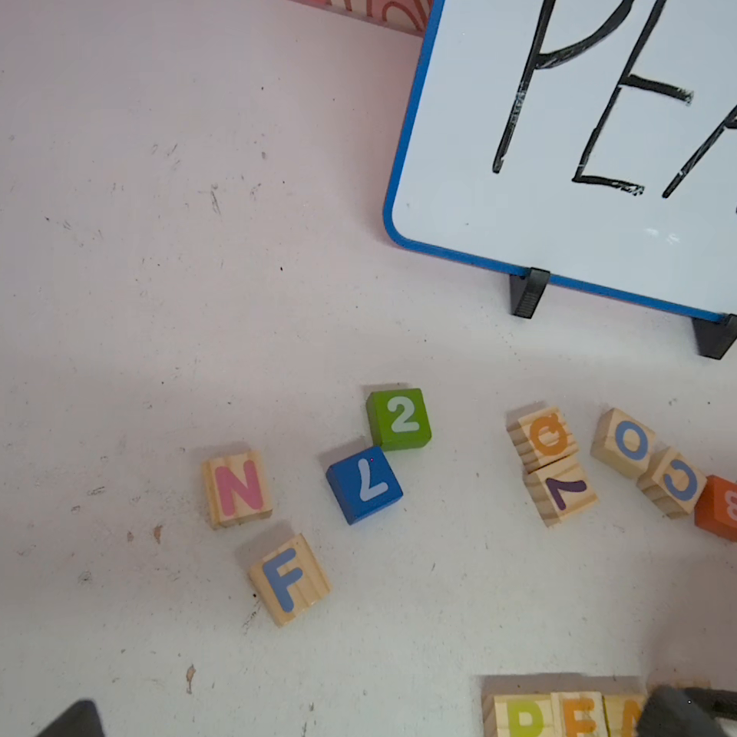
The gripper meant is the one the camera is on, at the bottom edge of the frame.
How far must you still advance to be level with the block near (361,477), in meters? 0.165 m
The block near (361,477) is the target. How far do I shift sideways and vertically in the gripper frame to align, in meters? right by 0.006 m, then down by 0.048 m
